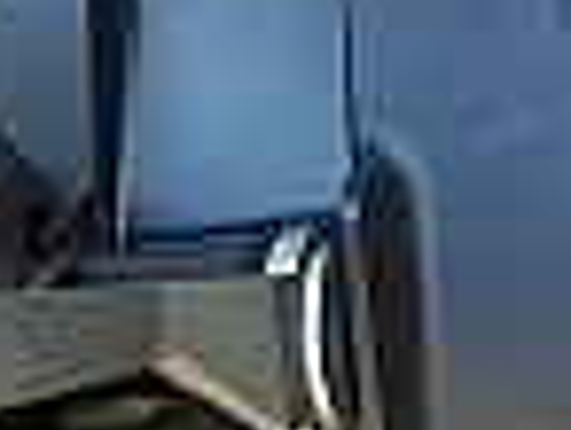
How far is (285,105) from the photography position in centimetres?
47.7

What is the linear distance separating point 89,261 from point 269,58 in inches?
7.78

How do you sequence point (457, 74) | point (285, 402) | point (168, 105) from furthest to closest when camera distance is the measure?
point (168, 105) → point (457, 74) → point (285, 402)

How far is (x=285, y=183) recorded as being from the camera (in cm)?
46.0

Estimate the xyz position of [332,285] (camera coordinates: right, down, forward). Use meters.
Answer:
(0.024, 0.036, 0.361)

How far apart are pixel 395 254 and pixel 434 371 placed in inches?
2.70

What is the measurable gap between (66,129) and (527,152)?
31.4 cm

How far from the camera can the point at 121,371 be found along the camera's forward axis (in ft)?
0.797

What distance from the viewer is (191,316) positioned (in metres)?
0.286

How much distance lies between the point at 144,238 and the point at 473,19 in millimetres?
257

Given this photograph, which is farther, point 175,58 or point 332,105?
point 175,58

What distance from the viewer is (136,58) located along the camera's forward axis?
0.534 m

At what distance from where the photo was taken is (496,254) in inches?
14.78

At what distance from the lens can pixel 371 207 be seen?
15.86 inches

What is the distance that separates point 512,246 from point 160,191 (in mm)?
247

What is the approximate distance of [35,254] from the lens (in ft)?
1.301

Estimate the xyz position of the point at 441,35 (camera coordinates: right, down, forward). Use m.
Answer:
(0.091, -0.104, 0.412)

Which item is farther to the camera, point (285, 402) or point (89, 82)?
point (89, 82)

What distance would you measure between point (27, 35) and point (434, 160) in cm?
31.7

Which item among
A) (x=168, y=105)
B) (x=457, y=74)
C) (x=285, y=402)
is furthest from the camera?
(x=168, y=105)

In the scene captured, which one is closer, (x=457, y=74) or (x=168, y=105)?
(x=457, y=74)

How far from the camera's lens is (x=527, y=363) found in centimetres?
36.0

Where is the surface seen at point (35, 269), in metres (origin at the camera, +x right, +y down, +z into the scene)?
(-0.131, 0.030, 0.387)
